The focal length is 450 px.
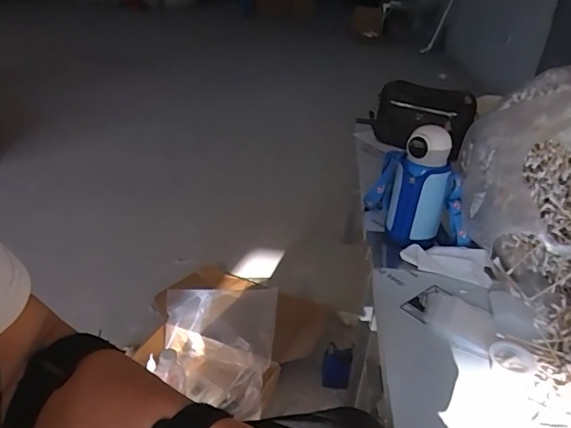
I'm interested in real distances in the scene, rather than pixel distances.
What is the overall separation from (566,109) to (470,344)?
37.4 cm

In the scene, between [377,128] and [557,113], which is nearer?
[557,113]

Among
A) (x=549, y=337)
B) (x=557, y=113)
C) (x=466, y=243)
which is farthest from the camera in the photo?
(x=466, y=243)

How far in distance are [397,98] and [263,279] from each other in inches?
26.69

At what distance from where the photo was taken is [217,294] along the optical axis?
1.174 metres

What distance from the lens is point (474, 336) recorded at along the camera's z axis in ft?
1.995

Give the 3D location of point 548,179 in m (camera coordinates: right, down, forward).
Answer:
(0.413, -0.054, 0.712)

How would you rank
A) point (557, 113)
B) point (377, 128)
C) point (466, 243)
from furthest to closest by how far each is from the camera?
1. point (377, 128)
2. point (466, 243)
3. point (557, 113)

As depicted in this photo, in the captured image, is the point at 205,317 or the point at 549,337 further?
the point at 205,317

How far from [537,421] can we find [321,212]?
158.3cm

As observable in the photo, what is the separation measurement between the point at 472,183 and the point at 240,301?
2.078ft

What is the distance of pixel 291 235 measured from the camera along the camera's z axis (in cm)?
226.4

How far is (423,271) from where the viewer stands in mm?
745

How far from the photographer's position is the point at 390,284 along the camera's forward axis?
72.8cm

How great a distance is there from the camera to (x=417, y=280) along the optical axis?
2.411ft

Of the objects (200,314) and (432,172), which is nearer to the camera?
(432,172)

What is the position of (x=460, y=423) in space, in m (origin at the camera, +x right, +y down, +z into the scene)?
(0.197, 0.236, 0.511)

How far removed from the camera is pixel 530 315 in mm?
642

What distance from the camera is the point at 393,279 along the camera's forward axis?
730 millimetres

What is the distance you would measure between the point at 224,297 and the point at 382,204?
20.03 inches

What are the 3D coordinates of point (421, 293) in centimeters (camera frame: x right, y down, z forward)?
(20.9, 12.2, 69.7)

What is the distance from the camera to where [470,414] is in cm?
52.0

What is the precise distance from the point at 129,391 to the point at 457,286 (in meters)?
0.579
